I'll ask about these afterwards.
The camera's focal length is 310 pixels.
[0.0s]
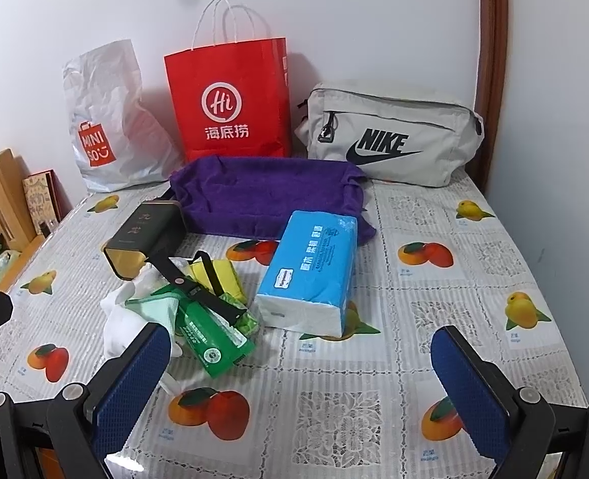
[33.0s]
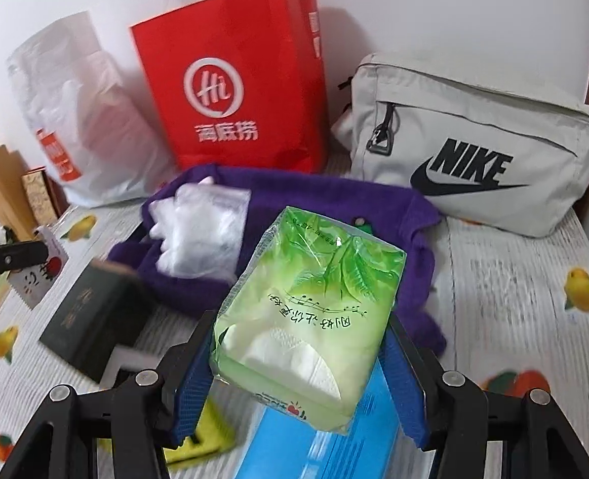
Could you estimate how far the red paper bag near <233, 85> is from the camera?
34.6 cm
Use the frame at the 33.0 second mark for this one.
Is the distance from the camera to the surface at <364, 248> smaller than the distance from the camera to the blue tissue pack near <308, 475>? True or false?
True
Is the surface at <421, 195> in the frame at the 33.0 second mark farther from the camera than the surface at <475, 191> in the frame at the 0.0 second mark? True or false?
False
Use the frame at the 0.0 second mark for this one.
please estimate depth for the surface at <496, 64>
53.8 cm
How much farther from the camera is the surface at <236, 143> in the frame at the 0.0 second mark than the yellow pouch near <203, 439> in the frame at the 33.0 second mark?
42.2 cm
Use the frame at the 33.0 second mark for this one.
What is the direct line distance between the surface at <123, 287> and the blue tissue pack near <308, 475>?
23.6 cm
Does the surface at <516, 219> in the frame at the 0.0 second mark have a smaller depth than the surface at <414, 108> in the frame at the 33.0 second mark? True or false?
False
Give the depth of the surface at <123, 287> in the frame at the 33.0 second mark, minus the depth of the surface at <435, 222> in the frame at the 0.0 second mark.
-21.0 cm
